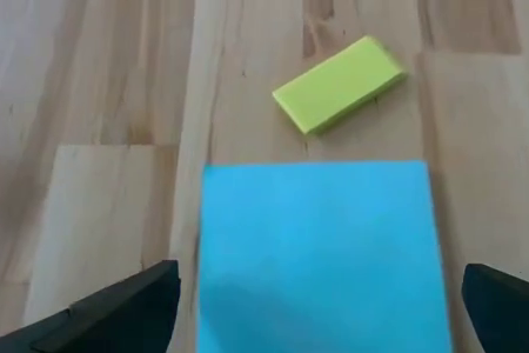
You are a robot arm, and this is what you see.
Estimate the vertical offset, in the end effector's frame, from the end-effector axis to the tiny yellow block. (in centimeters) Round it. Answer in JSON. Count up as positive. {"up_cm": 5}
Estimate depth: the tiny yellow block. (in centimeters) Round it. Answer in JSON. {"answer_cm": 14}
